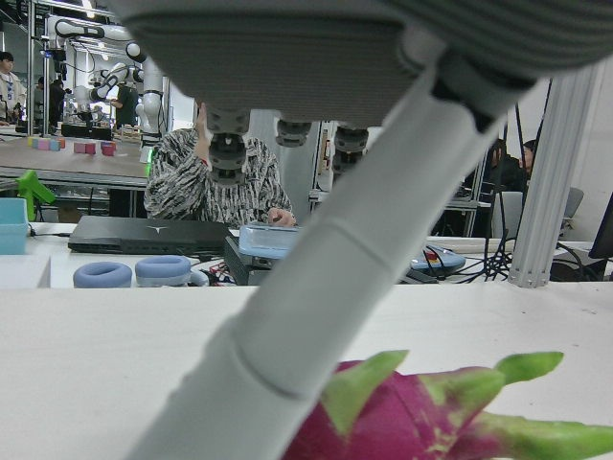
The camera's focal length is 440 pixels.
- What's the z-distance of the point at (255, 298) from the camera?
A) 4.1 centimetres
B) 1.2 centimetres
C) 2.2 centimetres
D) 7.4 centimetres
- D)
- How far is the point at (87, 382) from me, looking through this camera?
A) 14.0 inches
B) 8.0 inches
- A)
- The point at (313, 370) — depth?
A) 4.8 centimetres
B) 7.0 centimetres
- B)
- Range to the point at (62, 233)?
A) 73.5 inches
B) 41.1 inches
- B)
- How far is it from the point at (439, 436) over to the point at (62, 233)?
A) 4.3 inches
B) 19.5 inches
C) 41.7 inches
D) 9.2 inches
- C)
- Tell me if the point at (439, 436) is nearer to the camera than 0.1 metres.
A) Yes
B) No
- B)
